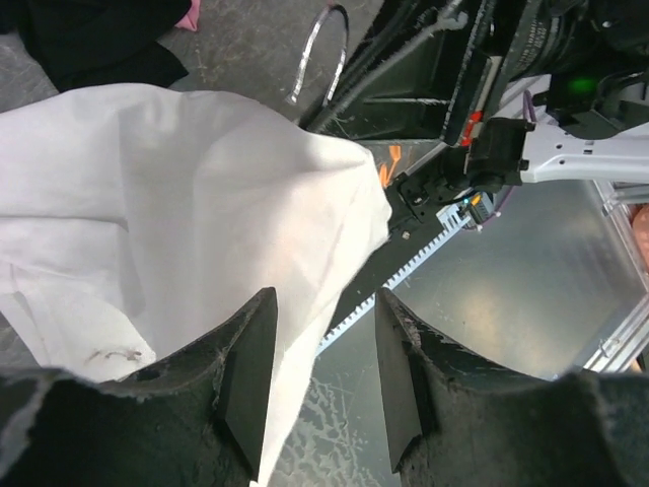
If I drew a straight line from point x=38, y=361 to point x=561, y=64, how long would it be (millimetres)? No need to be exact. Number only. 559
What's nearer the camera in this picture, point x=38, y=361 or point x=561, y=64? point x=561, y=64
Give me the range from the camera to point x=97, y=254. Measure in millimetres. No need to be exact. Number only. 439
